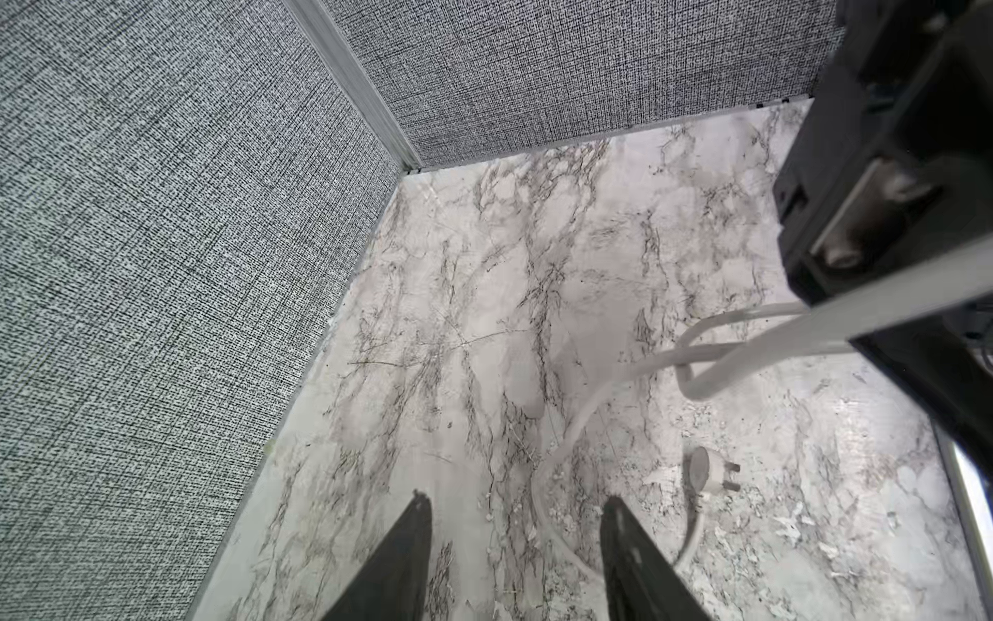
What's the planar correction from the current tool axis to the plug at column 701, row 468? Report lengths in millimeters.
167 millimetres right, then 157 millimetres down
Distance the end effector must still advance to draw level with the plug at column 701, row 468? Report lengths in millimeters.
151 millimetres
